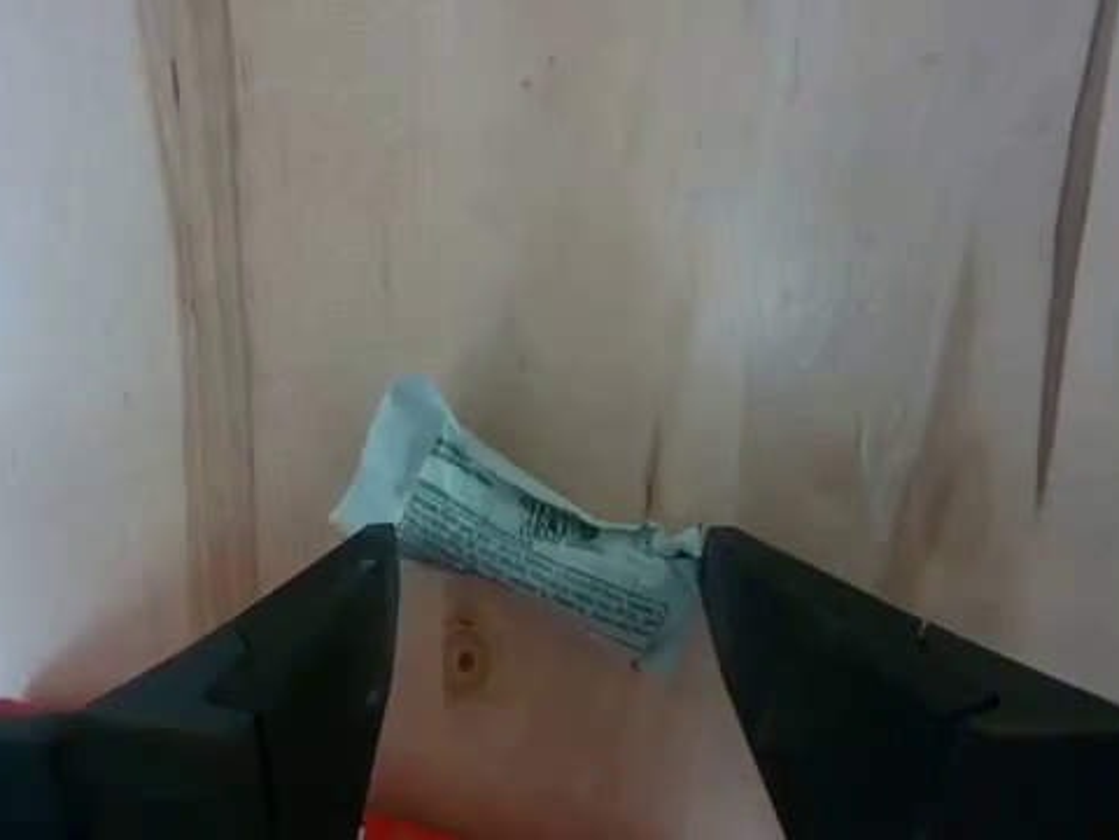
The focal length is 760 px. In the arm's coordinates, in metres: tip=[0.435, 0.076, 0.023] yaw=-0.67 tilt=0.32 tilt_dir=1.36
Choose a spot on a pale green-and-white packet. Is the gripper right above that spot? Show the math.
Pale green-and-white packet: pixel (486, 523)
Going straight down, the gripper lands at: (554, 558)
Offset right in the image: about -0.009 m
Offset up in the image: about 0.005 m
Image right, in the arm's axes = (cos(yaw), sin(yaw)) = (cos(-0.67), sin(-0.67)) = (0.784, -0.621)
Image up, in the arm's axes = (-sin(yaw), cos(yaw)) = (0.621, 0.784)
Move = offset right * image right + offset up * image up = -0.009 * (0.784, -0.621) + 0.005 * (0.621, 0.784) = (-0.004, 0.010) m
Target = tip + move = (0.435, 0.076) + (-0.004, 0.010) = (0.431, 0.086) m
Length of the move = sqrt((-0.004)^2 + 0.010^2) = 0.011 m
Lined up (within 0.02 m)? 0.011 < 0.02, so yes
